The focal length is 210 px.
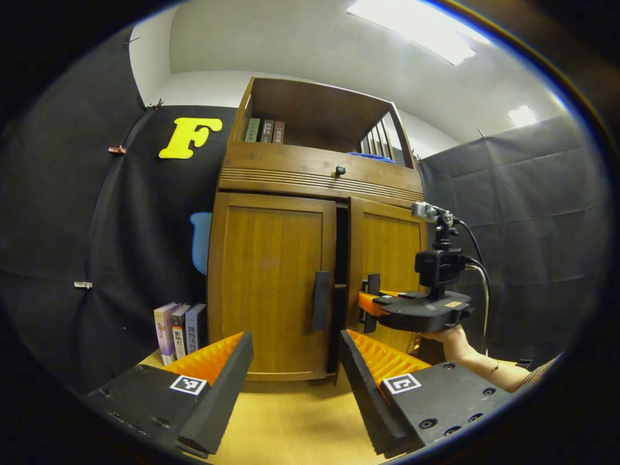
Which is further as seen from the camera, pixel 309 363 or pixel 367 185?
pixel 367 185

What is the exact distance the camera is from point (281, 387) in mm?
421

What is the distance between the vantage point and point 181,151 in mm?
796

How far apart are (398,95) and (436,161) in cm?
121.7

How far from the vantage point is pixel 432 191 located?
130.7cm

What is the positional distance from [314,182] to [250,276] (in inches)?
11.19

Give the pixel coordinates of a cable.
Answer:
(486, 297)

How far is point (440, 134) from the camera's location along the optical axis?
6.784 feet

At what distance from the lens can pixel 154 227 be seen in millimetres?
711

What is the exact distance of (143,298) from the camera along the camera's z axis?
639mm

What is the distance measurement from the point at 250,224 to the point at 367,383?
1.306 ft

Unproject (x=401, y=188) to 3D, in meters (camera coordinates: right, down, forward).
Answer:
(0.265, -0.144, 0.543)

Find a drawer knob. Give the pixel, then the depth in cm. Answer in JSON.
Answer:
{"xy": [340, 171], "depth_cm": 48.0}

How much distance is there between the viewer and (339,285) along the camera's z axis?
1.487 ft

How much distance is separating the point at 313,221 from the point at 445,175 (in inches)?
51.00

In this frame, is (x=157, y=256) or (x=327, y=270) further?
(x=157, y=256)

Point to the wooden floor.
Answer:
(296, 425)

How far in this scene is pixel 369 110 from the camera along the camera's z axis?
760 mm

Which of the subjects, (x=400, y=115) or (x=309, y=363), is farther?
(x=400, y=115)

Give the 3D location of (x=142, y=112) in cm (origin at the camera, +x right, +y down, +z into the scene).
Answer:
(-97.6, -83.6, 71.5)
